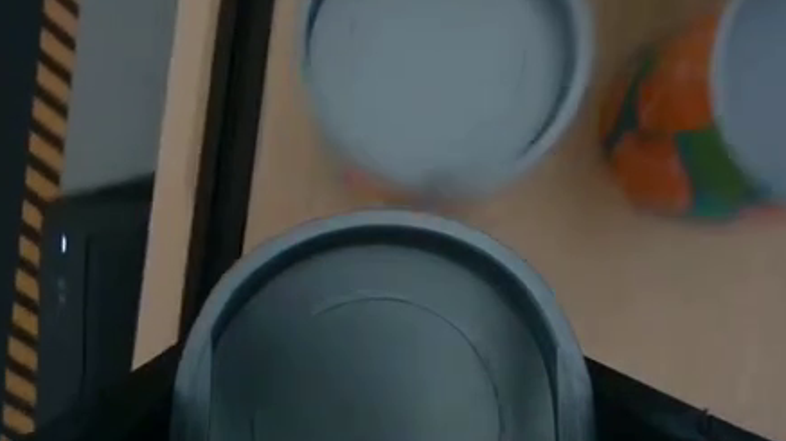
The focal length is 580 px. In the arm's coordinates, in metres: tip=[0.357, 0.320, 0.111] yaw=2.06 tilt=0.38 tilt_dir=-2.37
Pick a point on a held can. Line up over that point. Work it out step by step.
Held can: pixel (369, 400)
Going straight down, the gripper lands at: (383, 373)
Offset right in the picture: about -0.003 m
Offset up in the picture: about -0.001 m
Picture right, in the arm's axes = (cos(yaw), sin(yaw)) = (cos(2.06), sin(2.06)) = (-0.470, 0.883)
Picture up, in the arm's axes = (-sin(yaw), cos(yaw)) = (-0.883, -0.470)
Move = offset right * picture right + offset up * picture up = -0.003 * (-0.470, 0.883) + (-0.001) * (-0.883, -0.470) = (0.002, -0.002) m
New position = tip + move = (0.357, 0.320) + (0.002, -0.002) = (0.359, 0.318) m
Distance to move = sqrt(0.002^2 + (-0.002)^2) = 0.003 m
Lined up before moving (within 0.02 m)? 0.003 < 0.02, so yes
